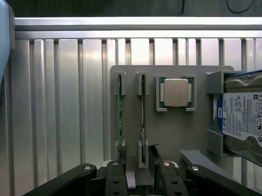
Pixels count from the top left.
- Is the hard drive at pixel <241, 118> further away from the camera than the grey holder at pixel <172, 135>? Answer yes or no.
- No.
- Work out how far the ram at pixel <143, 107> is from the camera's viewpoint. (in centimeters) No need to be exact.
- 25 cm.
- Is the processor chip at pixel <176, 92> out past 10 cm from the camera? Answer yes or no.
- Yes.
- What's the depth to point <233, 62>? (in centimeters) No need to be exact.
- 27 cm.
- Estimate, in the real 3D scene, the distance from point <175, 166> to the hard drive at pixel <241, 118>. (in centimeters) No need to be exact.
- 14 cm.
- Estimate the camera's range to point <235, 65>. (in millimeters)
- 275 mm.
